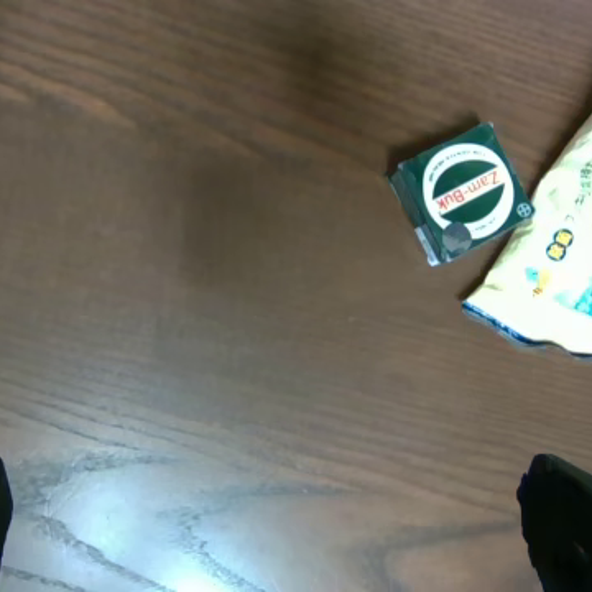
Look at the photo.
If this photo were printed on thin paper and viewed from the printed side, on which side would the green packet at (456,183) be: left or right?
Right.
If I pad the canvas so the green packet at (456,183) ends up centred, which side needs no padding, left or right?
Left.
